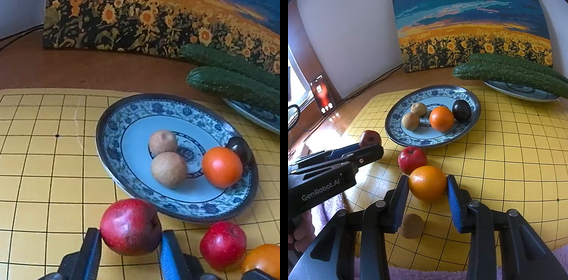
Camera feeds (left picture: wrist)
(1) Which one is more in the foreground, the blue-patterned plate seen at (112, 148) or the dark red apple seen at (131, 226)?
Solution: the dark red apple
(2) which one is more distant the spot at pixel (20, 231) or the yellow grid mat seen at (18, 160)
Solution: the yellow grid mat seen at (18, 160)
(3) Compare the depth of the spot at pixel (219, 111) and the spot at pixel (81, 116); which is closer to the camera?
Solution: the spot at pixel (81, 116)
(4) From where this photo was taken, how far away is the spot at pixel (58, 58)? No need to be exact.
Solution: 31 cm
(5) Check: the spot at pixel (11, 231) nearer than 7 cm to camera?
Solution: nope
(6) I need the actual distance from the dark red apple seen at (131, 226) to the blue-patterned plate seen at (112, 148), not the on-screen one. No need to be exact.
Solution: 9 cm
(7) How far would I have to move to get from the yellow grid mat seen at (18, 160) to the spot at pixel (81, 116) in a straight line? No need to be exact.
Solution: 8 cm
